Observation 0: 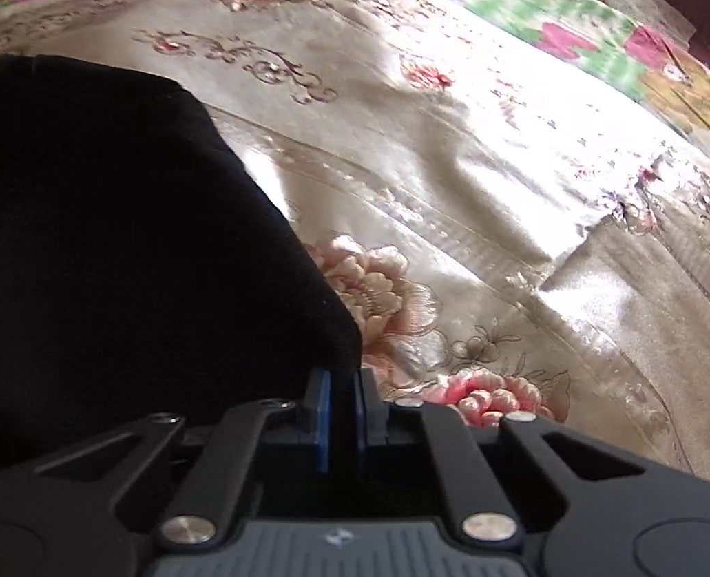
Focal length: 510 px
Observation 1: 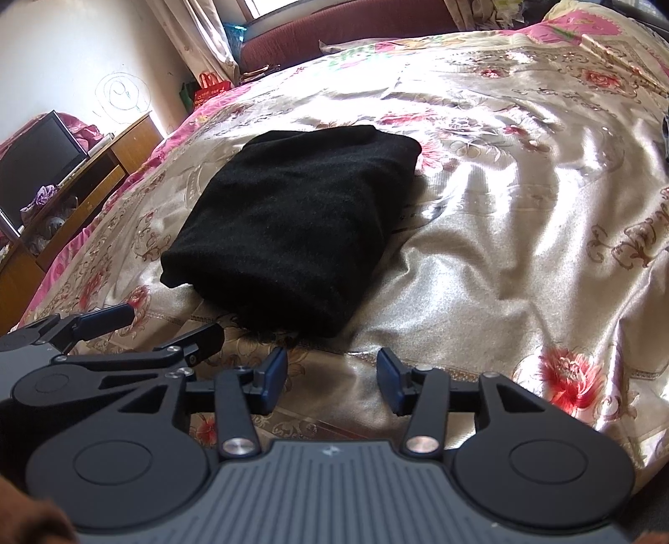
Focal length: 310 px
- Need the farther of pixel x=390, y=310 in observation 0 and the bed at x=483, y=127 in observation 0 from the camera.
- The bed at x=483, y=127 in observation 0 sits farther back.
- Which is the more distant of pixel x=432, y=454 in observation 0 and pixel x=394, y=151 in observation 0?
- I'd go with pixel x=394, y=151 in observation 0.
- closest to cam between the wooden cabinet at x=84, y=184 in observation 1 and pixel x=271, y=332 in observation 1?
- Pixel x=271, y=332 in observation 1, I think.
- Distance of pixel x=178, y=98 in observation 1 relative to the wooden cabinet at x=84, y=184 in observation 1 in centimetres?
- My estimate is 144.2 cm.
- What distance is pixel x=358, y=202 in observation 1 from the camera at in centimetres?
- Approximately 21.9 cm.
